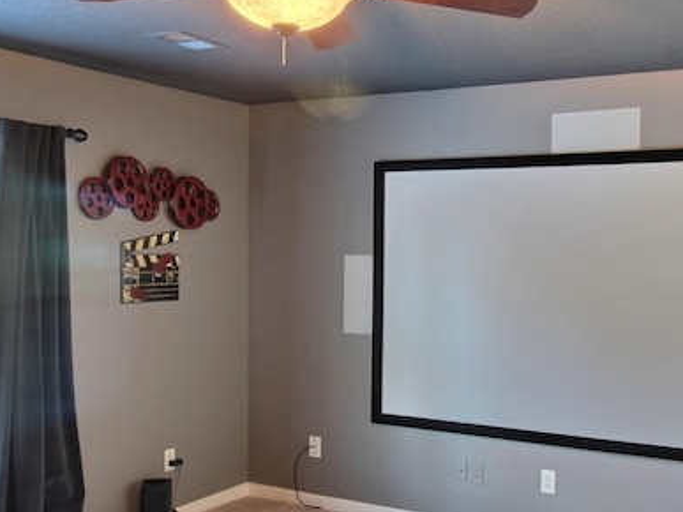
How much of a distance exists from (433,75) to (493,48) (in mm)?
592

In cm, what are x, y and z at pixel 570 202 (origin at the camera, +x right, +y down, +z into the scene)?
(115, -27, 393)

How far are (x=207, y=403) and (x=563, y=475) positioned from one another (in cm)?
212

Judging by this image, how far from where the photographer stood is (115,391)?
4.23 metres

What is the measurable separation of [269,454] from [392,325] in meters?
1.21

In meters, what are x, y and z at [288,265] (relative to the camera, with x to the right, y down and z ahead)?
(-0.32, 0.06, 4.90)

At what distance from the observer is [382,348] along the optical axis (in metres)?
4.51

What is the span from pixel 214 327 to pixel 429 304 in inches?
52.8

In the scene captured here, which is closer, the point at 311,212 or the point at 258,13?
the point at 258,13

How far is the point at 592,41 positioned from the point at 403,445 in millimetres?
2395

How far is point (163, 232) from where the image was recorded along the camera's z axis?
4.51 metres

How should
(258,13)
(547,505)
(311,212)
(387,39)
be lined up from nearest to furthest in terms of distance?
(258,13)
(387,39)
(547,505)
(311,212)

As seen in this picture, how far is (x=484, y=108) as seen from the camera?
13.8 ft

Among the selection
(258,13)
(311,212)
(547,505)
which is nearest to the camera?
(258,13)

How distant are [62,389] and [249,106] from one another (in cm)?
208

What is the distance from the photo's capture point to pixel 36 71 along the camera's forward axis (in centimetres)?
389

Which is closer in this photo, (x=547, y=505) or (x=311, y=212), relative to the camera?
(x=547, y=505)

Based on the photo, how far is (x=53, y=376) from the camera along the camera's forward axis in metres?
3.82

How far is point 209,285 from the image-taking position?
4.81 m

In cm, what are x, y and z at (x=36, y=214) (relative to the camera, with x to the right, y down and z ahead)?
(-138, -18, 379)

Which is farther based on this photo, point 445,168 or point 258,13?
point 445,168

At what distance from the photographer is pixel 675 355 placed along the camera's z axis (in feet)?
12.0

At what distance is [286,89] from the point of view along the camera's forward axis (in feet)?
14.6
